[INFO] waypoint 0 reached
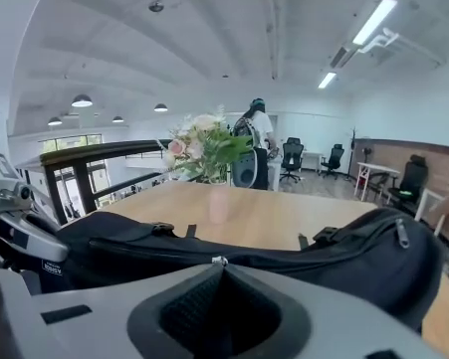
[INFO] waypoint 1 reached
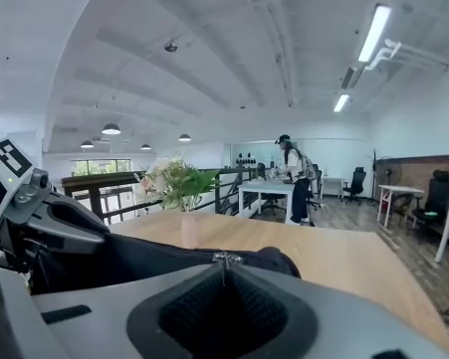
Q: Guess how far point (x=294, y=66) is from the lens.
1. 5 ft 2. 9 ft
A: 2.
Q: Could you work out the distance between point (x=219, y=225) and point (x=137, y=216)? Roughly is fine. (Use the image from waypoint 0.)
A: 1 ft
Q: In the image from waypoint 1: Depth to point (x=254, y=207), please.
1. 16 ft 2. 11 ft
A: 2.
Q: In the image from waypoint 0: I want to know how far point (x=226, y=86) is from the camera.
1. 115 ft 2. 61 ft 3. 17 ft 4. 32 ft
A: 3.
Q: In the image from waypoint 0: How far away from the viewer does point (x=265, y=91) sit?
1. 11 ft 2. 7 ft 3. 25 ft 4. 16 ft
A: 4.
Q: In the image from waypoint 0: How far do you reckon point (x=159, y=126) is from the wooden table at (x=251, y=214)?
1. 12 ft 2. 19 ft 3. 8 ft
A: 2.
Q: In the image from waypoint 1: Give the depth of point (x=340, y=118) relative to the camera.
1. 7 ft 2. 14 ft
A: 2.
